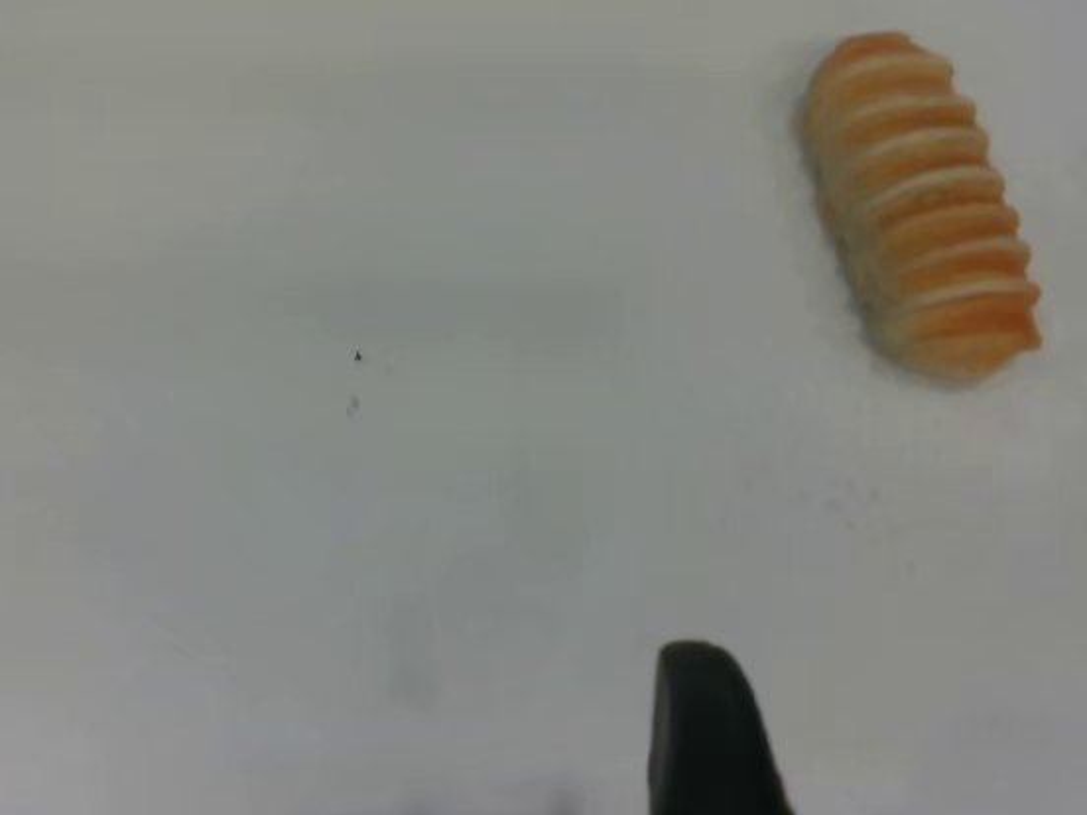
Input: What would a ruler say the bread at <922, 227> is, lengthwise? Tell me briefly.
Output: I'd say 14.6 centimetres.
